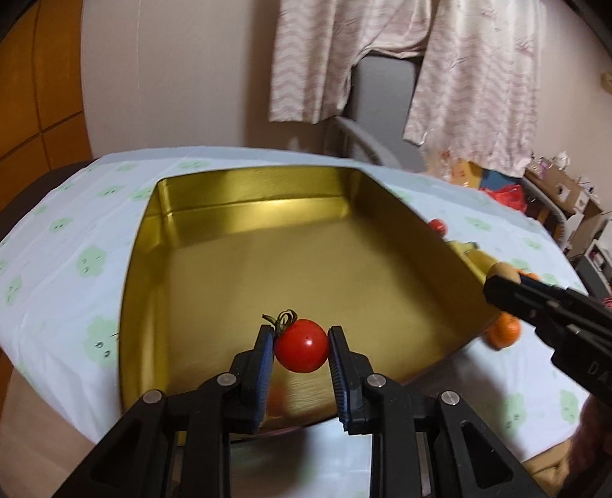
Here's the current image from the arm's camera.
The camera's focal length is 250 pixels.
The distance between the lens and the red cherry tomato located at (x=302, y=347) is 101 mm.
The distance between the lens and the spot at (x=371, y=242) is 290 mm.
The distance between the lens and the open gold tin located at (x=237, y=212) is 304 mm.
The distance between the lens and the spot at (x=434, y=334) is 195 mm.
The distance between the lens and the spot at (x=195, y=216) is 287 mm.
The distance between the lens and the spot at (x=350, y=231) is 303 mm.
